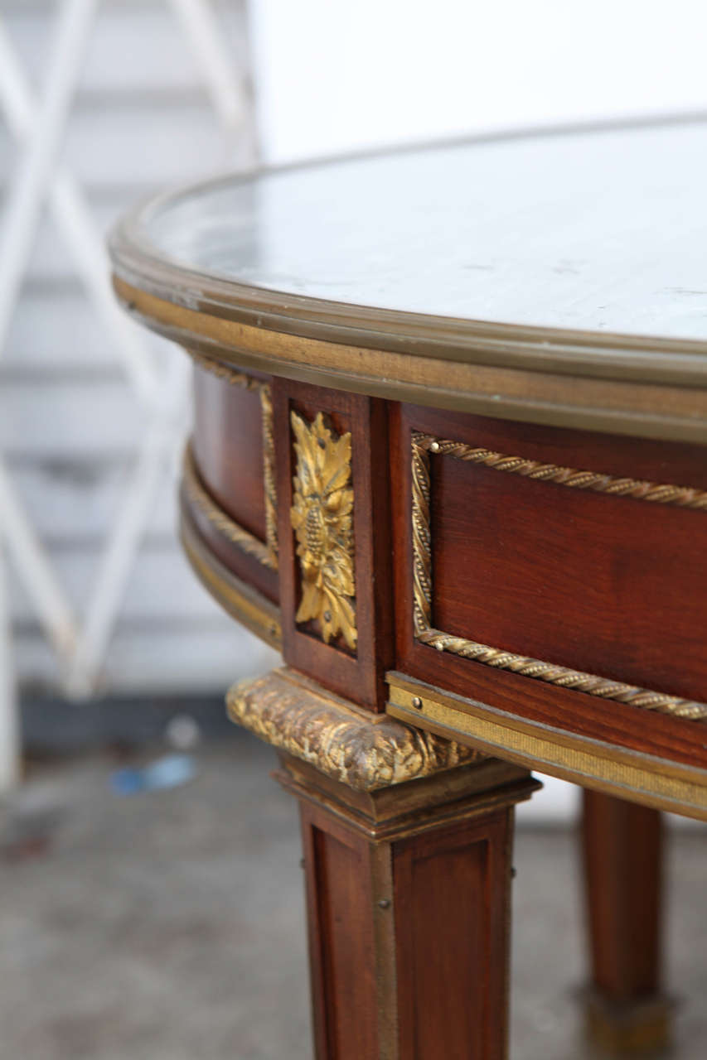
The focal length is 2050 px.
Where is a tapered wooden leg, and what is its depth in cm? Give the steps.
Location: (624, 924)
Edges: (618, 799), (631, 1052)
Size in the image = √((631 - 618)² + (1052 - 799)²) = 253 px
Actual size ≈ 20.5 cm
Depth = focal length · actual size / size in the image = 2050 · 20.5 / 253 = 166.1 cm
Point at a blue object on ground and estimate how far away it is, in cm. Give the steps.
Location: (154, 775)
Edges: (112, 786), (195, 765)
Size in the image = √((195 - 112)² + (786 - 765)²) = 86 px
Actual size ≈ 9.7 cm
Depth = focal length · actual size / size in the image = 2050 · 9.7 / 86 = 231.2 cm
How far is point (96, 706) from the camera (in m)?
2.431
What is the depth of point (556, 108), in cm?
191.7
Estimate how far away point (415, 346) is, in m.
0.921
